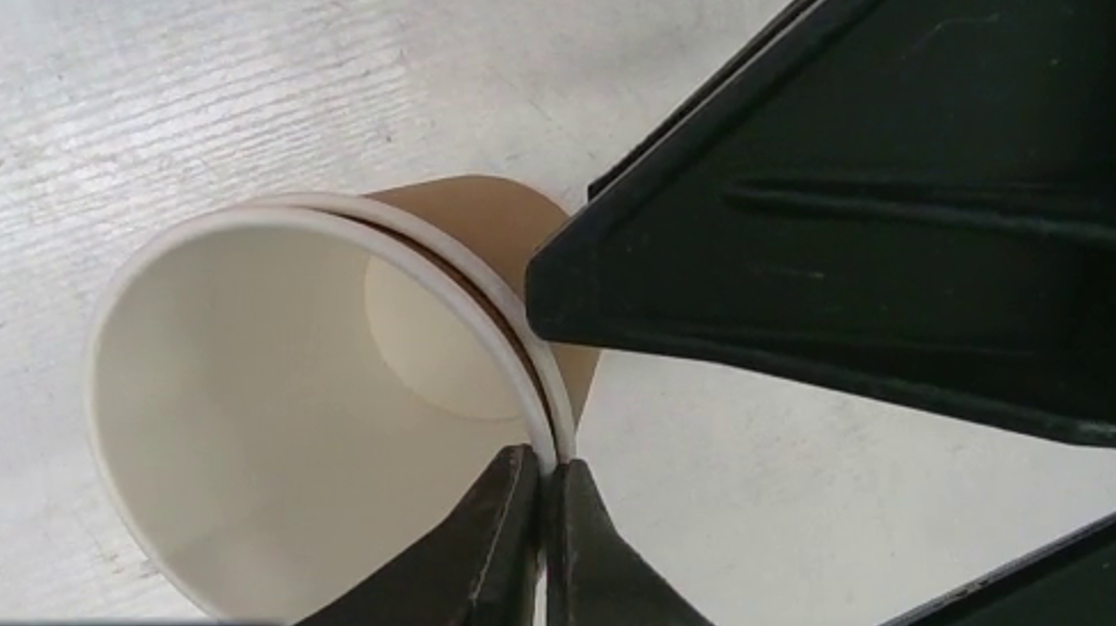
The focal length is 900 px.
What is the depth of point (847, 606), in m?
0.365
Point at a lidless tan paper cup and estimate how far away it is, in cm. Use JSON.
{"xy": [316, 362], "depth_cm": 19.4}
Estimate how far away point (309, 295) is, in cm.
18.7
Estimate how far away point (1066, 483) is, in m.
0.385
